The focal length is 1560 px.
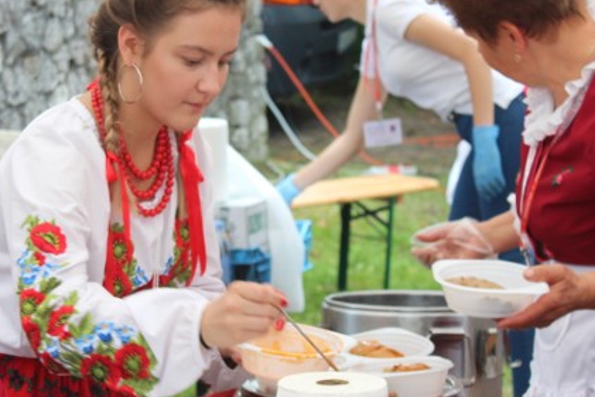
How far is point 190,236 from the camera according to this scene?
2809 mm

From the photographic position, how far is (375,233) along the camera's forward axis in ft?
26.5

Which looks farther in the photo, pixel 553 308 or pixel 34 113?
pixel 34 113

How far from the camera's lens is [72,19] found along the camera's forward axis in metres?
7.63

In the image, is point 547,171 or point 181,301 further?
point 547,171

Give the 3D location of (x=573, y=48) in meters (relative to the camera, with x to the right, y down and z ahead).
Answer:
(0.51, -0.28, 2.94)

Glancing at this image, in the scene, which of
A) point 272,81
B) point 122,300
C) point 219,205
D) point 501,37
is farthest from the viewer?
point 272,81

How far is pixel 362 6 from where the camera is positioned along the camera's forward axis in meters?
5.49

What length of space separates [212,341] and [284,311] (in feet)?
0.40

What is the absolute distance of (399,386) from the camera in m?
2.66

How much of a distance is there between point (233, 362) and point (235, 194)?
203 centimetres

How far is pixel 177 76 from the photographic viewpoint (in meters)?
2.60

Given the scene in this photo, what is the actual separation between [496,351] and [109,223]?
3.87ft

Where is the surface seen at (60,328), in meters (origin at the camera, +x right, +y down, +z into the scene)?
(-0.37, 0.20, 2.43)

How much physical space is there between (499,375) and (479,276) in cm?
38

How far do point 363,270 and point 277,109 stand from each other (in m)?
3.13

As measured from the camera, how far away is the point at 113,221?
265cm

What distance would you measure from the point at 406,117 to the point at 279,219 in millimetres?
6119

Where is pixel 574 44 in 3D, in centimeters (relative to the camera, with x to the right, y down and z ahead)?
(51, -29, 294)

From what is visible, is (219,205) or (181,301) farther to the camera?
(219,205)

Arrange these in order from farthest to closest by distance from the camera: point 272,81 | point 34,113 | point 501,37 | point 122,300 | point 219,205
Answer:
point 272,81, point 34,113, point 219,205, point 501,37, point 122,300

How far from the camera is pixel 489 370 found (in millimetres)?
3494

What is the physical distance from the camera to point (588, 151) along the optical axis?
9.46 feet
